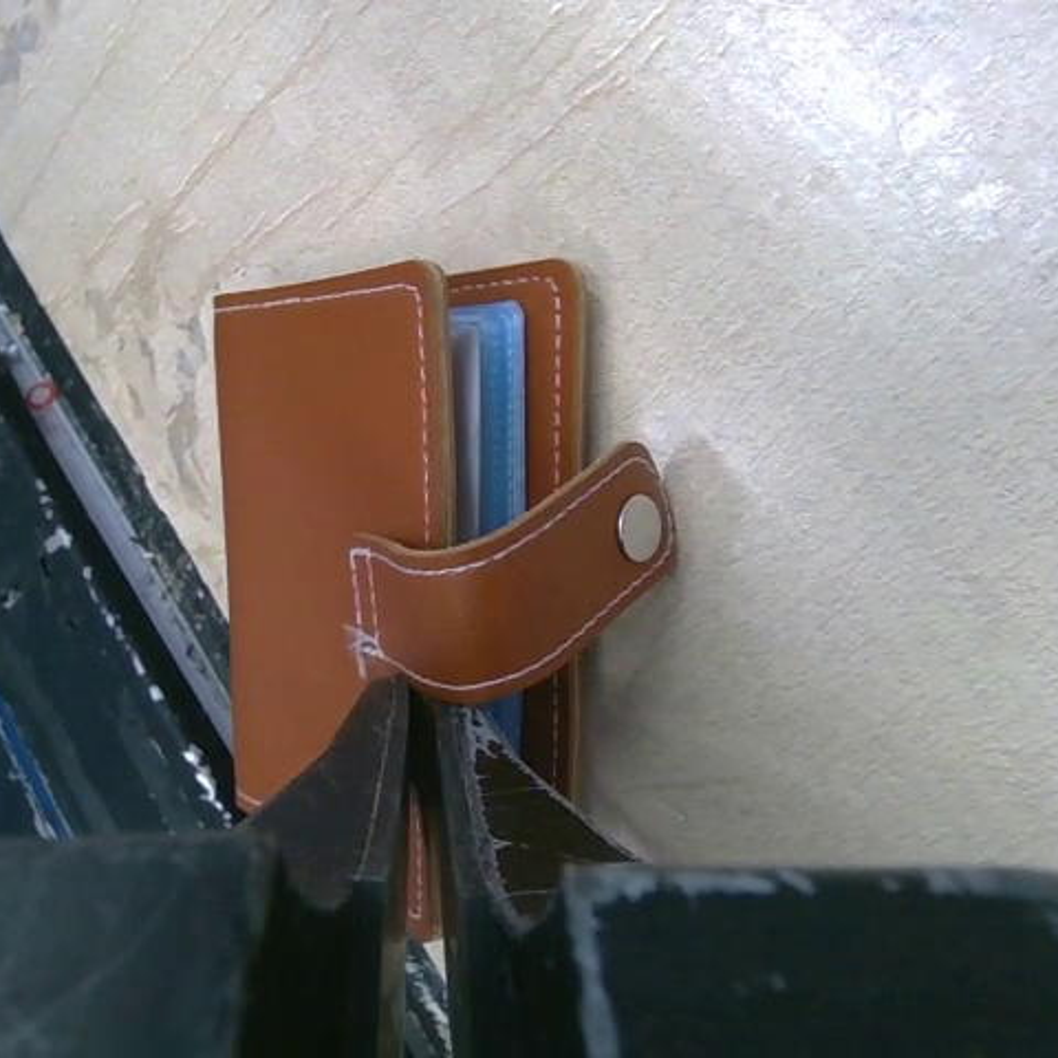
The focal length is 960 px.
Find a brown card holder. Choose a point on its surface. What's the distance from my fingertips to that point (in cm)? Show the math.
Where the fingertips would meet: pixel (428, 711), depth ≈ 14.8 cm
Brown card holder: pixel (362, 600), depth ≈ 14.3 cm
Forward = object depth - fingertip depth = 14.3 - 14.8 = -0.5 cm
Right of the fingertips ≈ -1.0 cm
Down from the fingertips ≈ -1.7 cm
Total distance = √(forward² + right² + down²) = √((-0.5)² + (-1.0)² + (-1.7)²) = 2.0 cm
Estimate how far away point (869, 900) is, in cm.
3.2
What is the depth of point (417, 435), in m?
0.135
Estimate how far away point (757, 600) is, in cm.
14.1
